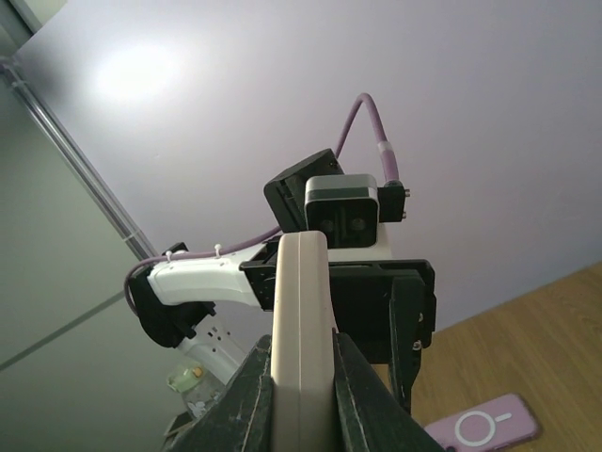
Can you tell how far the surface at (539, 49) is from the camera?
Approximately 0.626 m
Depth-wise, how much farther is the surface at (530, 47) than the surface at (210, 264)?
Approximately 0.190 m
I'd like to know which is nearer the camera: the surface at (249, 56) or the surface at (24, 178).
The surface at (249, 56)
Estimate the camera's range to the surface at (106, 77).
Approximately 0.724 m
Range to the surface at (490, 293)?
Approximately 0.770 m
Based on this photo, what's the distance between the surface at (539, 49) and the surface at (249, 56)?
Approximately 0.509 m
